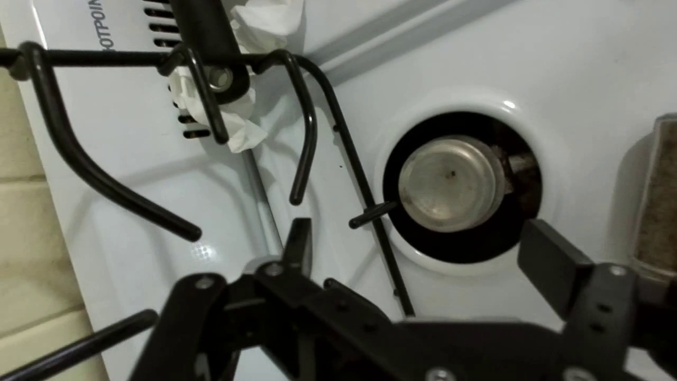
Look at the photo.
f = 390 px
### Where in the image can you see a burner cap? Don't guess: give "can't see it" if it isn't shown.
x=449, y=186

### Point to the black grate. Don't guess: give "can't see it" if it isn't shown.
x=105, y=181

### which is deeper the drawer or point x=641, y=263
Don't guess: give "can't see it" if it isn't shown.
can't see it

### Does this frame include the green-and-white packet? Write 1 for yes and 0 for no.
0

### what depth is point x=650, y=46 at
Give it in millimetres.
207 mm.

